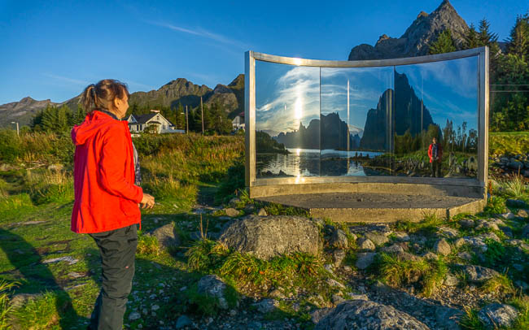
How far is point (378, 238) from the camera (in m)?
4.863
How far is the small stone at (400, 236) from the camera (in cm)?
511.7
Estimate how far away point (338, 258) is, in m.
4.398
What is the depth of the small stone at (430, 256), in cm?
430.9
